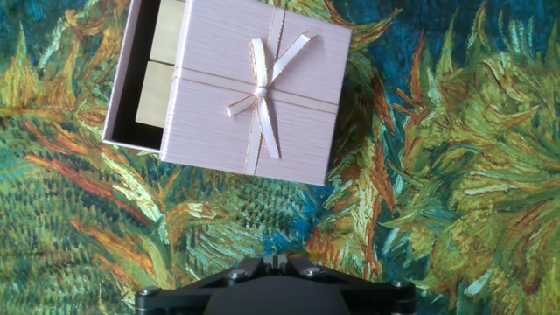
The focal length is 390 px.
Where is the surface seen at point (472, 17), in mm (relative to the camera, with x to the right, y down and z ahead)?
(205, -148, 431)

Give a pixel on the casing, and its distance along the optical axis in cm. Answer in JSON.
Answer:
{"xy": [258, 87], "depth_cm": 34.4}

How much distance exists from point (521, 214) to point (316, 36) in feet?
0.95

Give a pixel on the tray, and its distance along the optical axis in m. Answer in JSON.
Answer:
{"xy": [143, 79], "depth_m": 0.370}

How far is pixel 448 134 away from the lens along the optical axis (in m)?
0.43

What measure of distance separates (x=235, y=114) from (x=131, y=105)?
0.343 ft

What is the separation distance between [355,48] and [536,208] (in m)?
0.26

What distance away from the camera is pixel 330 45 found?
367mm

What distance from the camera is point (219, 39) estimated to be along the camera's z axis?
1.096 ft

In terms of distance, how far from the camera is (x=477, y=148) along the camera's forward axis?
427mm

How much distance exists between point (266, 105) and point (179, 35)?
0.312 ft

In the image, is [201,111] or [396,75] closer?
[201,111]

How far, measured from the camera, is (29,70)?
42.5cm

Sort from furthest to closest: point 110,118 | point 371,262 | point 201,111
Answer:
point 371,262
point 110,118
point 201,111

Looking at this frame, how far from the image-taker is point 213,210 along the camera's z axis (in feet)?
1.39

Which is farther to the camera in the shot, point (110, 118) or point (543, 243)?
point (543, 243)

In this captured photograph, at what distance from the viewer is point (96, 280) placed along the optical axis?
419mm

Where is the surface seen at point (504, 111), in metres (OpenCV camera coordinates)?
(0.239, -0.045, 0.428)

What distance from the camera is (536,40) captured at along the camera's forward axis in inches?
16.90
